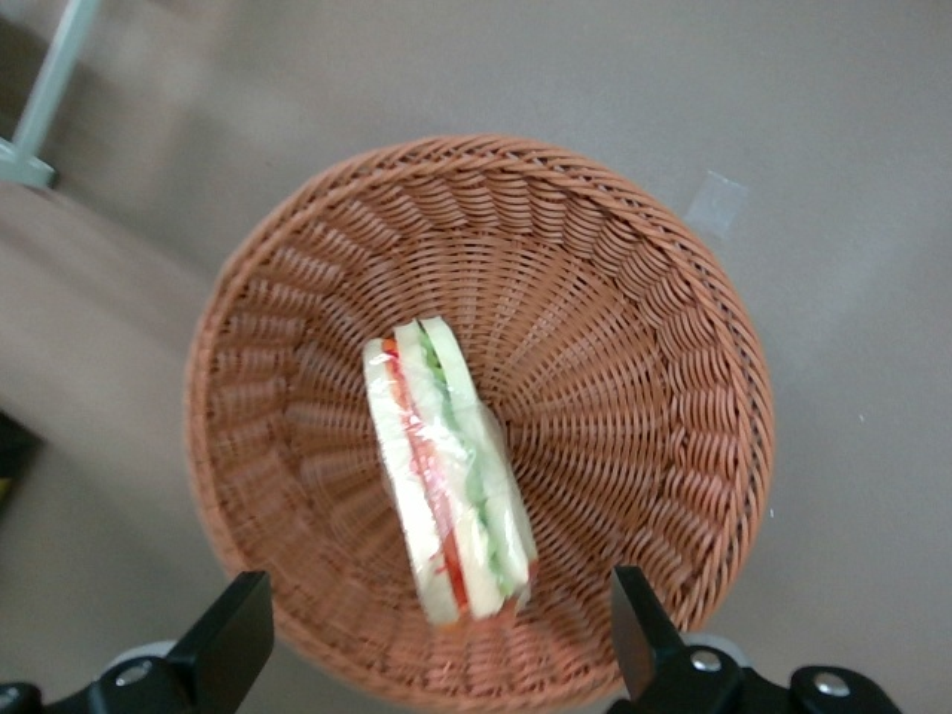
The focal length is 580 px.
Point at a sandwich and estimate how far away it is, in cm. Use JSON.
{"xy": [467, 534], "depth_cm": 23.0}
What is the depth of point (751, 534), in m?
0.275
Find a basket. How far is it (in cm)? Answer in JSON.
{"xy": [606, 335], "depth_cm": 31.4}
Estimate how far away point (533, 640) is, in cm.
31.8
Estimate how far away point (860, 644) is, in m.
0.335
